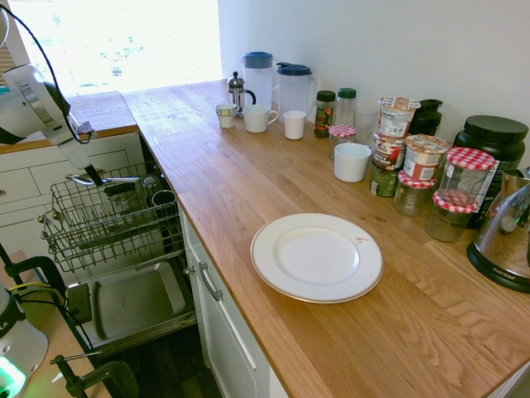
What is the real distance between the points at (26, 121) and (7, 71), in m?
0.141
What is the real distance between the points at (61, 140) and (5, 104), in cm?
13.7
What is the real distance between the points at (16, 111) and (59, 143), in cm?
12.8
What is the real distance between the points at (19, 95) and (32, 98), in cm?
2.6
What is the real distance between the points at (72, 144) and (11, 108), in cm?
14.9
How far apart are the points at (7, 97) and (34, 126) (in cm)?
7.3
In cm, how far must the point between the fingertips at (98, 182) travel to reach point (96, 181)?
1.4
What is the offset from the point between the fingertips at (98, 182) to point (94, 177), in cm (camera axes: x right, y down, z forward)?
0.0, -1.1, -2.3
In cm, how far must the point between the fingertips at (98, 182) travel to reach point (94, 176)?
3.0
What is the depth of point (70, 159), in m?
0.817
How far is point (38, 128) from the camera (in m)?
0.738
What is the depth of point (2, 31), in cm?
54.9
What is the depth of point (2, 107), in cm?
68.0
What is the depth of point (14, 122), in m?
0.693
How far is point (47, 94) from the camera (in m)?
0.710
